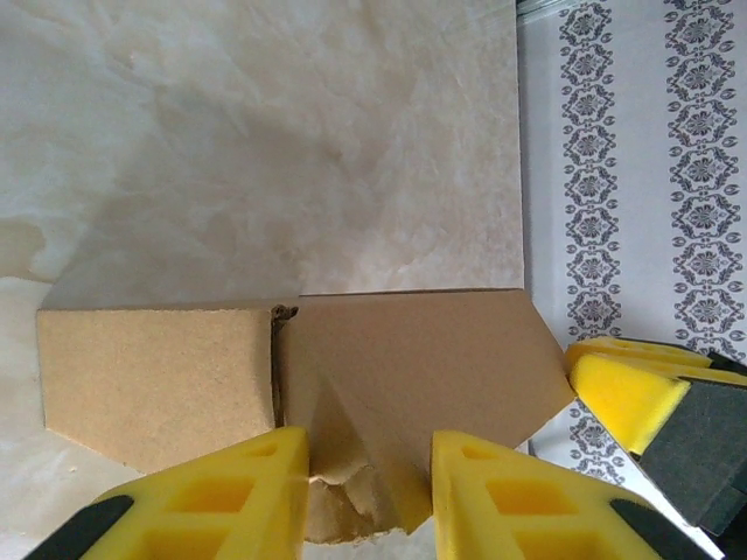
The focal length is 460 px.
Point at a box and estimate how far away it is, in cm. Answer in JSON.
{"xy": [154, 387], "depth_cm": 13.3}
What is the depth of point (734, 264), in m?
0.553
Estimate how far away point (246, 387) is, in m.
0.106
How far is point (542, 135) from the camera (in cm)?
70.1
